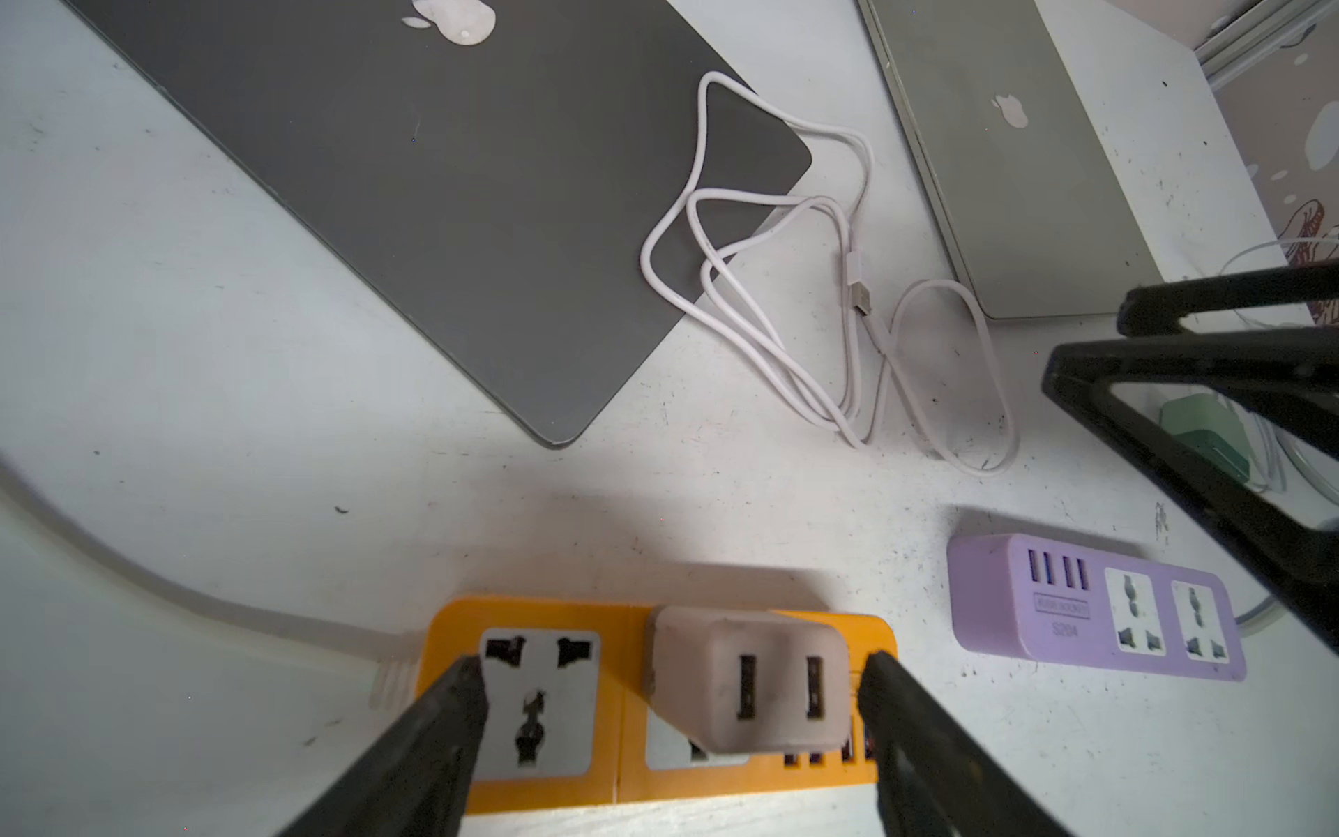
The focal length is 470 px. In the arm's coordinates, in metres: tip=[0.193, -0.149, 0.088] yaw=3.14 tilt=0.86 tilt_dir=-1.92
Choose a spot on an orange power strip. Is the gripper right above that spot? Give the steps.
Orange power strip: pixel (621, 780)
Where the gripper would land: (607, 646)
Error right in the image: about 0.005 m
Error up in the image: about -0.033 m
Image right, in the arm's axes = (cos(yaw), sin(yaw)) = (cos(3.14), sin(3.14)) = (-1.000, 0.002)
Image up, in the arm's axes = (-sin(yaw), cos(yaw)) = (-0.002, -1.000)
Move = error right * image right + error up * image up = 0.005 * (-1.000, 0.002) + (-0.033) * (-0.002, -1.000) = (-0.005, 0.033) m
New position = tip + move = (0.193, -0.149) + (-0.005, 0.033) = (0.188, -0.116) m
Length of the move = sqrt((-0.005)^2 + 0.033^2) = 0.033 m
Lined up (within 0.02 m)? 0.033 >= 0.02, so no
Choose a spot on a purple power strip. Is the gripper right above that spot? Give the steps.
Purple power strip: pixel (1048, 600)
Where the gripper would land: (607, 646)
Error right in the image: about 0.193 m
Error up in the image: about 0.007 m
Image right, in the arm's axes = (cos(yaw), sin(yaw)) = (cos(3.14), sin(3.14)) = (-1.000, 0.002)
Image up, in the arm's axes = (-sin(yaw), cos(yaw)) = (-0.002, -1.000)
Move = error right * image right + error up * image up = 0.193 * (-1.000, 0.002) + 0.007 * (-0.002, -1.000) = (-0.193, -0.007) m
New position = tip + move = (0.193, -0.149) + (-0.193, -0.007) = (0.000, -0.156) m
Length of the move = sqrt((-0.193)^2 + (-0.007)^2) = 0.193 m
Lined up (within 0.02 m)? 0.193 >= 0.02, so no
